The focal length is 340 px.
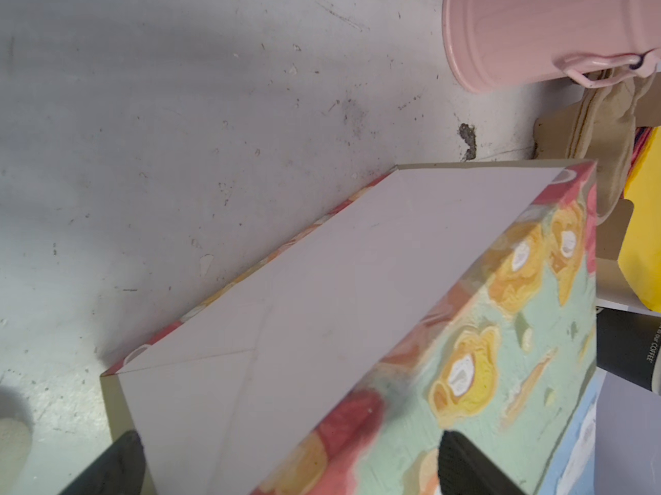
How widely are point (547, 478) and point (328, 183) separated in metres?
0.197

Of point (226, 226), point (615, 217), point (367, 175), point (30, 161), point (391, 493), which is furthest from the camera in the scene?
point (615, 217)

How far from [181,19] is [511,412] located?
215 millimetres

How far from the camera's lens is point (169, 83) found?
150 mm

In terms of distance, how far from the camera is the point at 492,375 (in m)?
0.138

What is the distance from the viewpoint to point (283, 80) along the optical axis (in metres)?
0.183

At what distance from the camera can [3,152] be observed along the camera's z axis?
11.8 centimetres

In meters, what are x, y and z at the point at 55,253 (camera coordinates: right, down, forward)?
(-0.114, 0.002, 0.133)

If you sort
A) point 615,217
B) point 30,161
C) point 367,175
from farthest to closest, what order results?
point 615,217 → point 367,175 → point 30,161

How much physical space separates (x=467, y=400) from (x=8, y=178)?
0.186 m

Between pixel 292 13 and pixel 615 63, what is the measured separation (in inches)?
6.96

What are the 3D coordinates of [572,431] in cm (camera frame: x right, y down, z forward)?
(14.5, 10.5, 22.3)

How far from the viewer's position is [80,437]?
149 mm

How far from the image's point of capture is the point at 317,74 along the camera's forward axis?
0.196 metres

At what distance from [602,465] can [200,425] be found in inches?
33.33

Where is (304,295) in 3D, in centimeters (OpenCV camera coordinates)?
(-1.2, 1.9, 14.8)

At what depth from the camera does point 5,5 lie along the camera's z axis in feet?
0.371

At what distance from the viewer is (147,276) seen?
156 millimetres

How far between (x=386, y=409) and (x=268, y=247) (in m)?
0.118

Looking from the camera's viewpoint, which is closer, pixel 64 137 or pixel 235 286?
pixel 64 137

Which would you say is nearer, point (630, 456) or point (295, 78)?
point (295, 78)

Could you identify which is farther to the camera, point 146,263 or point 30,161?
point 146,263

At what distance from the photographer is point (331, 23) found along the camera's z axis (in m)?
0.196
